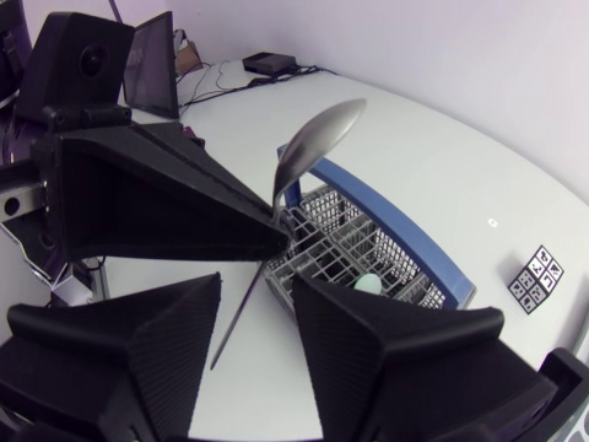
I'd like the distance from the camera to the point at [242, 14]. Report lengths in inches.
~42.2 in
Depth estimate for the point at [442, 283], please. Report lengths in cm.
~14.6 cm
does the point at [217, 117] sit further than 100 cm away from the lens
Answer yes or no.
No
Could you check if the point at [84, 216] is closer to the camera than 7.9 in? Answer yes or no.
Yes
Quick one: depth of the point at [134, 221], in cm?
~9.4 cm
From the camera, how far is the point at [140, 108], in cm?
~102.3 cm
